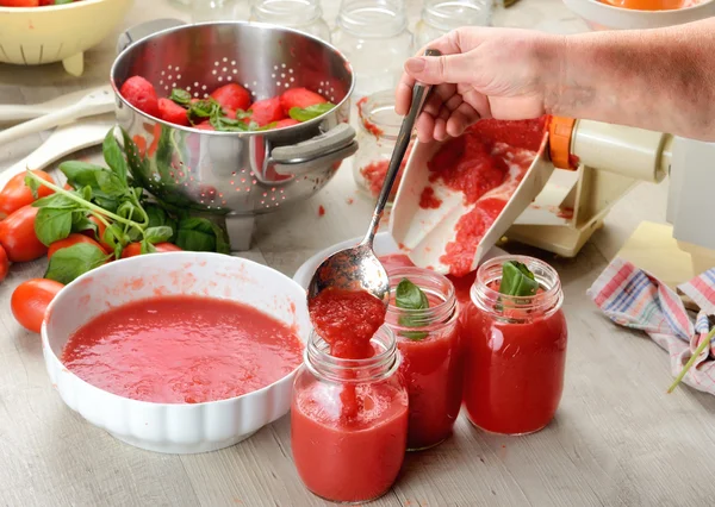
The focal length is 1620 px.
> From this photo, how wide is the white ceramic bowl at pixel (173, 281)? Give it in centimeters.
roughly 26.1 cm
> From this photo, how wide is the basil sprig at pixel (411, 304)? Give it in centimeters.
roughly 3.1 cm
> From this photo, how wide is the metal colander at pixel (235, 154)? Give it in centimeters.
roughly 28.7 cm
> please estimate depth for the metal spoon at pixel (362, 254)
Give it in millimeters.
roughly 1555 mm
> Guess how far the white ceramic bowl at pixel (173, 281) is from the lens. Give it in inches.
roughly 66.5 in
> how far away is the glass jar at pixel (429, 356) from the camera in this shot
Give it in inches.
roughly 59.6 in
